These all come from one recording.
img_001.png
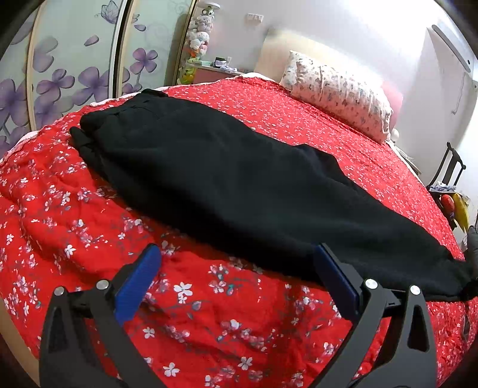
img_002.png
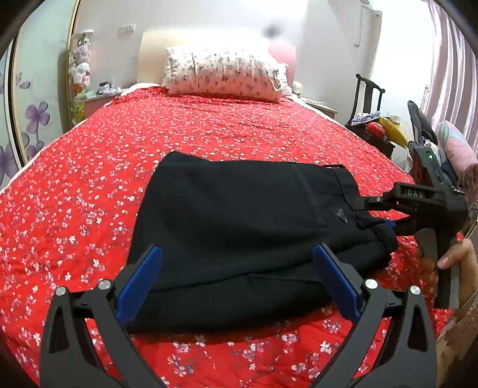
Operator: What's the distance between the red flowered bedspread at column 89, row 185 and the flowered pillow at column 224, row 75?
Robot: 939 millimeters
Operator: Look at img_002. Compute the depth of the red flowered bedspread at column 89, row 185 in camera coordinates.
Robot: 247 millimeters
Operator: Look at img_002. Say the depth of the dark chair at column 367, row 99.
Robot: 1404 millimeters
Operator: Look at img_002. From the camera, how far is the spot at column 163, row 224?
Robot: 183 millimeters
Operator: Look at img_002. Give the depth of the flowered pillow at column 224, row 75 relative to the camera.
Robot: 880 millimeters
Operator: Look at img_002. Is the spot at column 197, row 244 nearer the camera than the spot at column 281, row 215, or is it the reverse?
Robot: The spot at column 197, row 244
